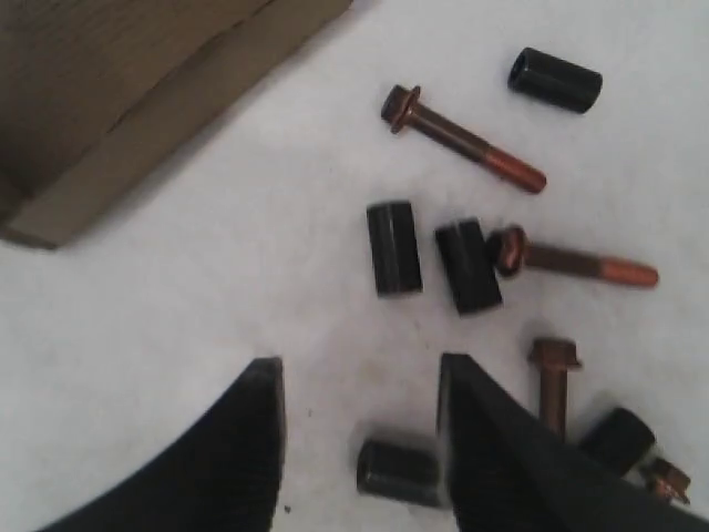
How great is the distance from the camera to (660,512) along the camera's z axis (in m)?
0.063

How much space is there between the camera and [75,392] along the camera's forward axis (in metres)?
0.194

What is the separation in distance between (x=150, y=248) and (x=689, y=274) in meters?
0.228

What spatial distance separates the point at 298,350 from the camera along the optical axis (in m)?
0.210

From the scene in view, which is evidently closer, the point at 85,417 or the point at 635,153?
the point at 85,417

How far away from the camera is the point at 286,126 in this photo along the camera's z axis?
0.220 metres

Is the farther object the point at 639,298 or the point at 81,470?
the point at 639,298

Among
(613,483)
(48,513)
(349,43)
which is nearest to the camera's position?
(613,483)

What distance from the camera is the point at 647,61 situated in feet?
0.837

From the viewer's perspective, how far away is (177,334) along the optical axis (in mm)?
203

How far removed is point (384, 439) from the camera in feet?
0.696

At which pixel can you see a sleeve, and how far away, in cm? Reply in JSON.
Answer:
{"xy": [399, 472], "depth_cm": 19.0}

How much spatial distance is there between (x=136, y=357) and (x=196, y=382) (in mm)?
23

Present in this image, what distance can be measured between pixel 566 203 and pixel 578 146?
0.087ft

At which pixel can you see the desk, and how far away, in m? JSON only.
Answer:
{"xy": [167, 333], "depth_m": 0.202}

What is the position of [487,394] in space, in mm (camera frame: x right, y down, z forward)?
(23, 26, 95)

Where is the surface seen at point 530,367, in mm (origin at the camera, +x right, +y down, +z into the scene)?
(72, 52, 226)

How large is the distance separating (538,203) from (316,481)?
145mm

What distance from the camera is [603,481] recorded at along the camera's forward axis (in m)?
0.070
